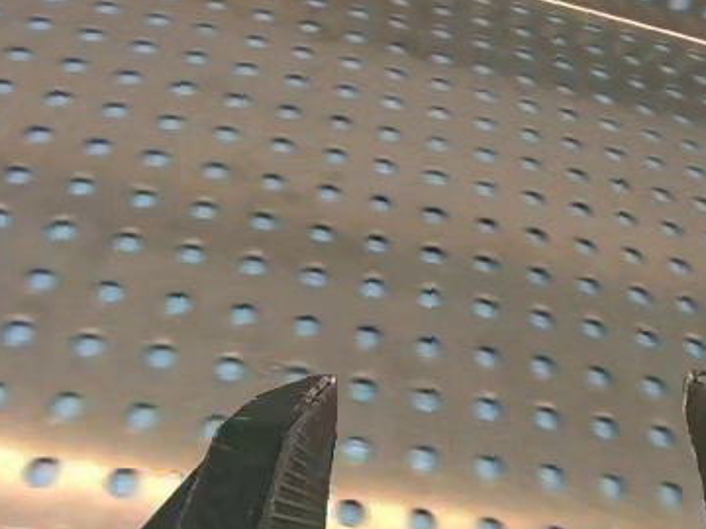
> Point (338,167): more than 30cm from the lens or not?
No
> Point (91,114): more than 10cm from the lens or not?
Yes
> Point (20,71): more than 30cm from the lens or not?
No
